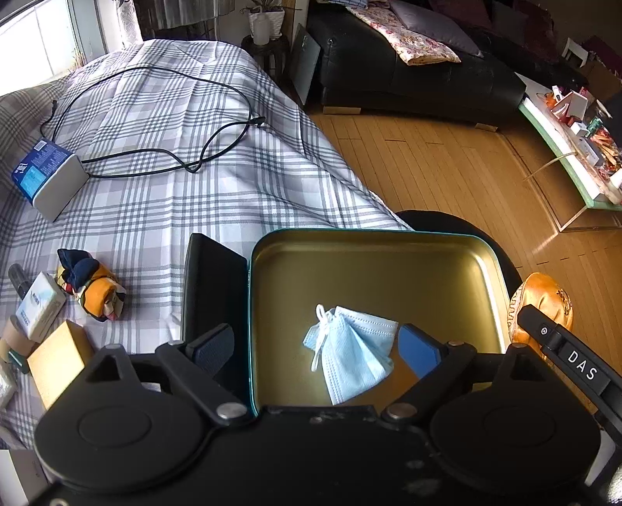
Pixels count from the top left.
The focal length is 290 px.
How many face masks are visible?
Just one.
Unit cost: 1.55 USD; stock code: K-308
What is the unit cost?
1.55 USD
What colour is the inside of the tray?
The inside of the tray is gold.
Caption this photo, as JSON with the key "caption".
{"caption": "A robot gripper over a tray holding a face mask, beside a checked cloth"}
Guess how far the light blue face mask at pixel (350, 350) is from the lens. Report lengths in centimetres.
Its depth is about 23.6 cm.
